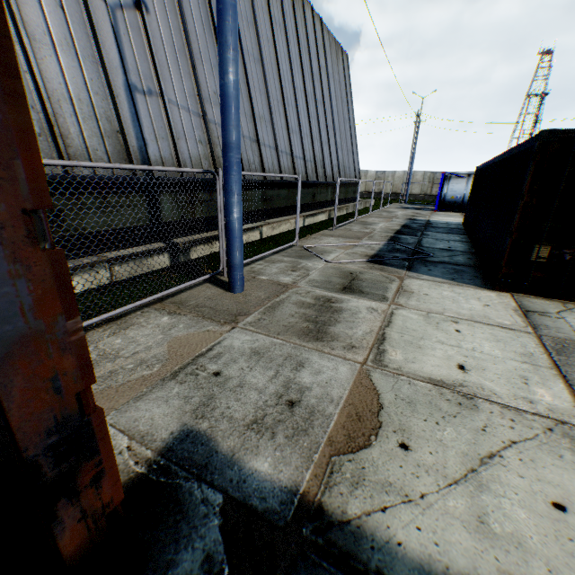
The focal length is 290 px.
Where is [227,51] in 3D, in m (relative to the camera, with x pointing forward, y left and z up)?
(4.16, 0.86, 3.41)

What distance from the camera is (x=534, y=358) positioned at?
3.69m

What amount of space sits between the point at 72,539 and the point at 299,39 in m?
19.3

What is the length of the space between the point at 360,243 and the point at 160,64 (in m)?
7.68

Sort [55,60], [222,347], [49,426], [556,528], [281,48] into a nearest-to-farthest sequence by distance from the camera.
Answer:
[49,426] < [556,528] < [222,347] < [55,60] < [281,48]

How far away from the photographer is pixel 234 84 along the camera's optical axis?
14.2 feet

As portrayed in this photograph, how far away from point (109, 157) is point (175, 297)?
365 cm

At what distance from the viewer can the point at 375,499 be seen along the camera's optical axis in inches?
78.6

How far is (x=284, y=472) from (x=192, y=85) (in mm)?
9943

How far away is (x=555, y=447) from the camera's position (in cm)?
244

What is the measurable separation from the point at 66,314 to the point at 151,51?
8.89 meters

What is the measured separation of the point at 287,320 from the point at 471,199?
1471 centimetres

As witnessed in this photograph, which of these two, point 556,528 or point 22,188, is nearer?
point 22,188

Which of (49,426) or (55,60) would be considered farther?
(55,60)

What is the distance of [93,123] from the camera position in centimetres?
596

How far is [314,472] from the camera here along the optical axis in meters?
2.17

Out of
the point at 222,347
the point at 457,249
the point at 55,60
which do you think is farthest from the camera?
the point at 457,249

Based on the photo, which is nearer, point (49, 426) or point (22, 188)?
point (22, 188)

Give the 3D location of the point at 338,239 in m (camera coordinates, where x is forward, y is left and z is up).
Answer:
(10.87, -1.92, 1.82)

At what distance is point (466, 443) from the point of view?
8.04 ft

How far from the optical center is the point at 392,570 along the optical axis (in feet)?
5.35

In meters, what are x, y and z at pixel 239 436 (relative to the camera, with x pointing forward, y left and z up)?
(2.45, 0.41, -1.27)

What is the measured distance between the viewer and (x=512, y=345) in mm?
3988
